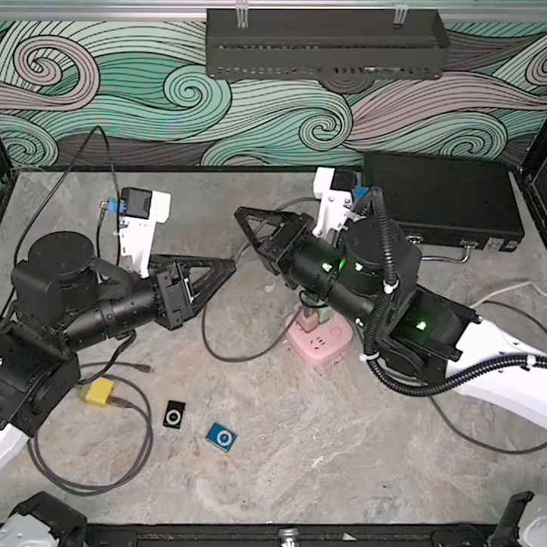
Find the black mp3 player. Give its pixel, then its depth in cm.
(174, 416), 87.3 cm
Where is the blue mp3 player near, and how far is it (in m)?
(221, 436), 0.852 m
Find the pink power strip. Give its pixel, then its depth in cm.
(321, 346), 93.1 cm
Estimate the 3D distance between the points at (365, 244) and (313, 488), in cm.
48.5
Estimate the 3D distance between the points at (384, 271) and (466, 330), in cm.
11.3
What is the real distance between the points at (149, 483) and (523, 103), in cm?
103.0
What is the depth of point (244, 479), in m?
0.823
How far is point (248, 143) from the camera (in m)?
1.216
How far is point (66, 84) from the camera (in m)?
1.108
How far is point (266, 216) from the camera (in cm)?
64.5
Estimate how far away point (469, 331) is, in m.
0.520
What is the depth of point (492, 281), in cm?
105.3
